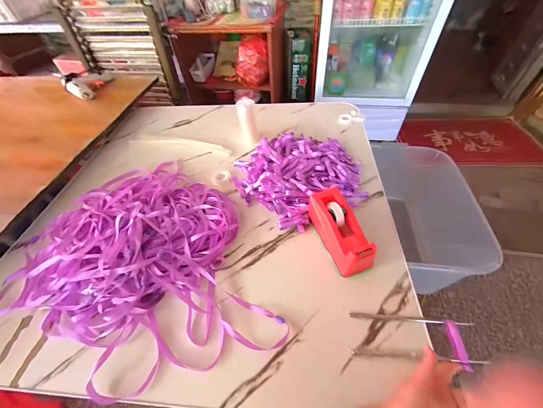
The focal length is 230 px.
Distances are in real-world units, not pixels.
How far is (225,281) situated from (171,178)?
1.017 ft

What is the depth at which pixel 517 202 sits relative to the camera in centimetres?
148.0

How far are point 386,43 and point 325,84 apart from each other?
0.559 m

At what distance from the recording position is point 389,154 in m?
0.975

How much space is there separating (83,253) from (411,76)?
177.6cm

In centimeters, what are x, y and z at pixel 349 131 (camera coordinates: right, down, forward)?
(23.1, -21.4, 67.6)

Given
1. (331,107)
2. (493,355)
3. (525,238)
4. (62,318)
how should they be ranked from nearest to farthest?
(62,318) < (331,107) < (493,355) < (525,238)

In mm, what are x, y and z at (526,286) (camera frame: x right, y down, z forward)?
(1188, 383, 1065)

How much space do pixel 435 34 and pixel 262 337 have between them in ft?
5.459

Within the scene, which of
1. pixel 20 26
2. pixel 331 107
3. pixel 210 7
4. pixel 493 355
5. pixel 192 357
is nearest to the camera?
pixel 192 357

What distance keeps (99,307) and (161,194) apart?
0.236 m

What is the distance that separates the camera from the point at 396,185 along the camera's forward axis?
3.256 feet

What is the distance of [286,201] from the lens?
1.603 ft

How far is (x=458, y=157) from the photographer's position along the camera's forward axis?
1770 millimetres

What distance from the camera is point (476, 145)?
1835 mm

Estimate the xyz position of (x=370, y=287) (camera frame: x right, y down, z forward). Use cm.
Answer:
(17.1, 14.2, 39.1)

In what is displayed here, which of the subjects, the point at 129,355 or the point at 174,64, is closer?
the point at 129,355

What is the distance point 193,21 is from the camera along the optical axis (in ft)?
4.314

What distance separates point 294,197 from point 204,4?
5.224 feet

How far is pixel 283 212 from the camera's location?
1.595 ft

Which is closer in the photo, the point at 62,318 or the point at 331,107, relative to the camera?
the point at 62,318

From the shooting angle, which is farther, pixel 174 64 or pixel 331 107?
pixel 174 64

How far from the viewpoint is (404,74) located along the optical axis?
145.6 centimetres
